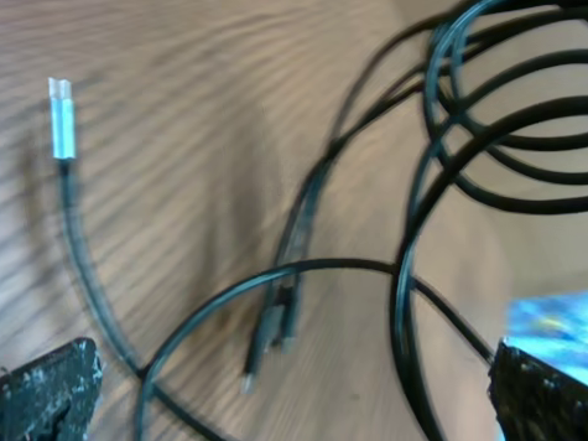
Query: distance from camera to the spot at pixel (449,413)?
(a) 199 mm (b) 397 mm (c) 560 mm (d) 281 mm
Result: (b) 397 mm
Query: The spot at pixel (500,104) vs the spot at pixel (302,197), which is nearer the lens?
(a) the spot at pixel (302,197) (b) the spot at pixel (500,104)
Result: (a) the spot at pixel (302,197)
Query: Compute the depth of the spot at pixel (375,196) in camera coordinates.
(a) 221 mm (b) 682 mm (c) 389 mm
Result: (c) 389 mm
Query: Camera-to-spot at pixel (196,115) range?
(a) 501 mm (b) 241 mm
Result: (b) 241 mm
